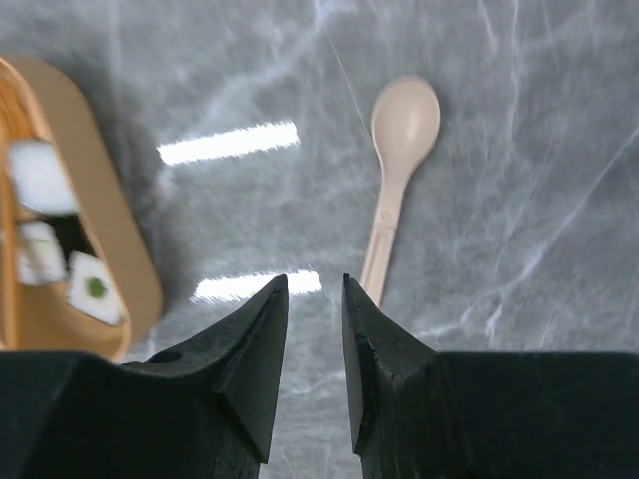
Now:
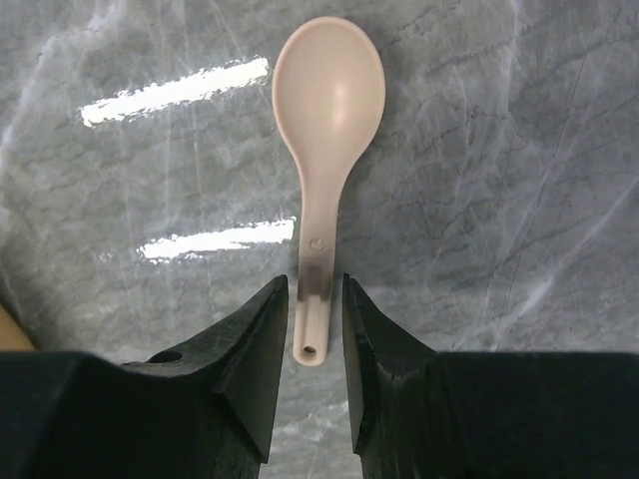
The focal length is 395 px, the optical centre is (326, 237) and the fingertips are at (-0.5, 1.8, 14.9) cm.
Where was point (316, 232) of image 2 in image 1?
[387, 208]
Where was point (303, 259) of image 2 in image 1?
[376, 227]
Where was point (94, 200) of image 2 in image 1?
[236, 181]
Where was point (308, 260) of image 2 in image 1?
[379, 228]
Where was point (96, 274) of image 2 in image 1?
[222, 235]
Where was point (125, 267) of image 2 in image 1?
[245, 231]
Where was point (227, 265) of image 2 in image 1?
[318, 233]
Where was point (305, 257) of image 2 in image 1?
[377, 226]
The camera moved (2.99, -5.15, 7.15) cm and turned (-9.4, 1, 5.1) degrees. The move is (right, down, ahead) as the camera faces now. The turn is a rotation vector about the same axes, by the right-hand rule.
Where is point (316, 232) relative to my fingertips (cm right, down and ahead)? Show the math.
Same point in image 1: (387, 208)
Lens distortion: small
With the camera's turn undone = (387, 208) rotated by (9.4, -1, -5.1) degrees = (376, 136)
Disparity in y = 136 - 232 = -96 px
Pixels from centre = 136 - 237 = -101 px
Depth = (focal length · move down - pixels from centre · move ahead) / disparity = (395 · (-5.15) - (-101) · 7.15) / (-96) = (-2034.25 - (-722.15)) / (-96) = -1312.1 / (-96) = 13.7 cm
Right of the camera = (x - centre x) · depth / focal length = (316 - 326) · 13.7 / 395 = -0.3 cm
Down from the camera = (y - centre y) · depth / focal length = (232 - 237) · 13.7 / 395 = -0.2 cm
From the fingertips = (right, down, depth) - fingertips = (-0.3, -0.2, 13.7) - (-0.5, 1.8, 14.9) = (0.2, -2.0, -1.2) cm
Between the fingers? no
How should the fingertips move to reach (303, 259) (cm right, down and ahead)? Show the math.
Same point in image 1: (376, 227)
Lens distortion: small
With the camera's turn undone = (376, 227) rotated by (9.4, -1, -5.1) degrees = (366, 157)
Disparity in y = 157 - 259 = -102 px
Pixels from centre = 157 - 237 = -80 px
Depth = (focal length · move down - pixels from centre · move ahead) / disparity = (395 · (-5.15) - (-80) · 7.15) / (-102) = (-2034.25 - (-572)) / (-102) = -1462.25 / (-102) = 14.3 cm
Right of the camera = (x - centre x) · depth / focal length = (303 - 326) · 14.3 / 395 = -0.8 cm
Down from the camera = (y - centre y) · depth / focal length = (259 - 237) · 14.3 / 395 = 0.8 cm
From the fingertips = (right, down, depth) - fingertips = (-0.8, 0.8, 14.3) - (-0.5, 1.8, 14.9) = (-0.3, -1.0, -0.6) cm
Between the fingers? maybe
